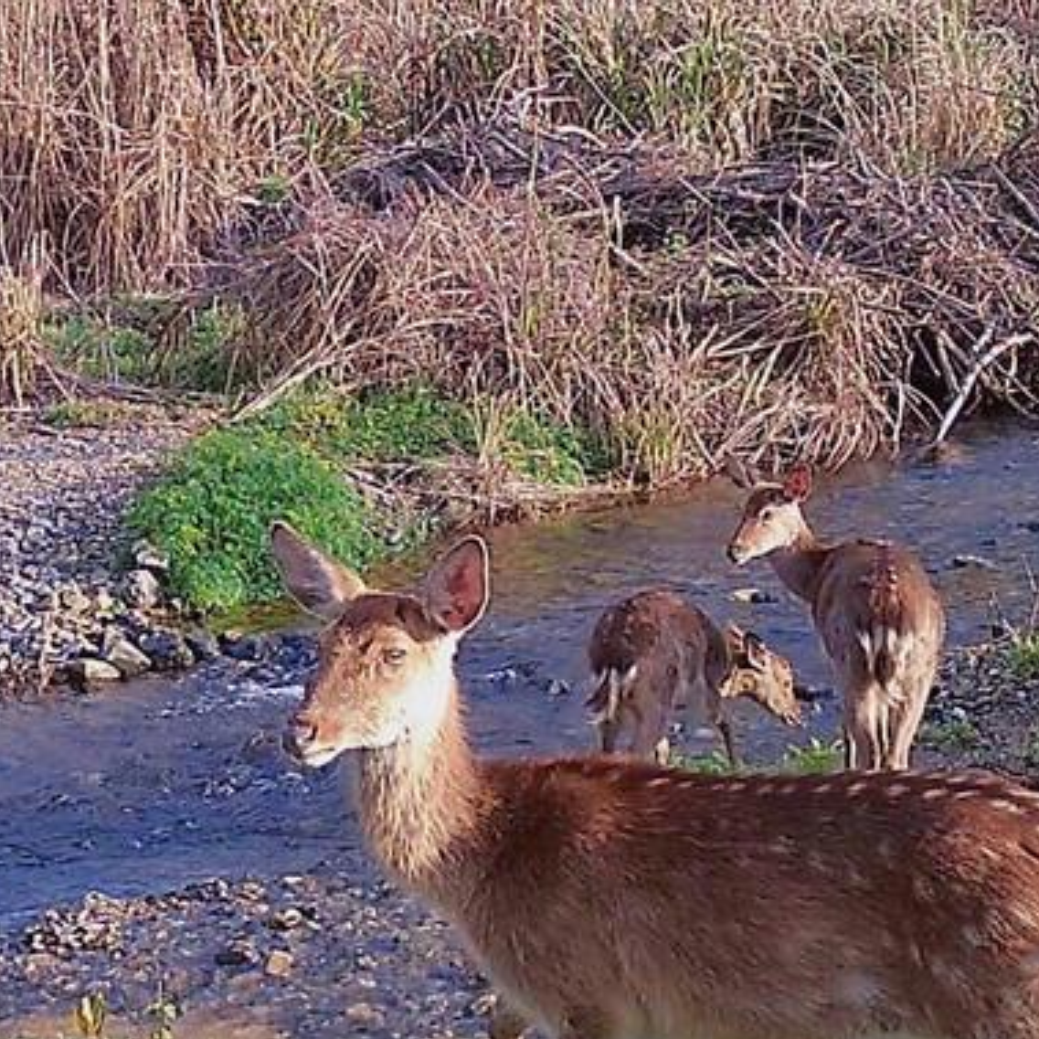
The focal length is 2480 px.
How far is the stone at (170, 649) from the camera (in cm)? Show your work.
Opposite edges: (140, 649), (191, 649)
True size ~ 22.1 cm
Apparent size = 191 - 140 = 51 px
Distance = focal length * true size / apparent size = 2480 * 22.1 / 51 = 1074.7 cm
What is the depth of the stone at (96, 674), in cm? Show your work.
Opposite edges: (65, 677), (120, 671)
True size ~ 23.4 cm
Apparent size = sqrt((120 - 65)**2 + (677 - 671)**2) = 55 px
Distance = focal length * true size / apparent size = 2480 * 23.4 / 55 = 1055.1 cm
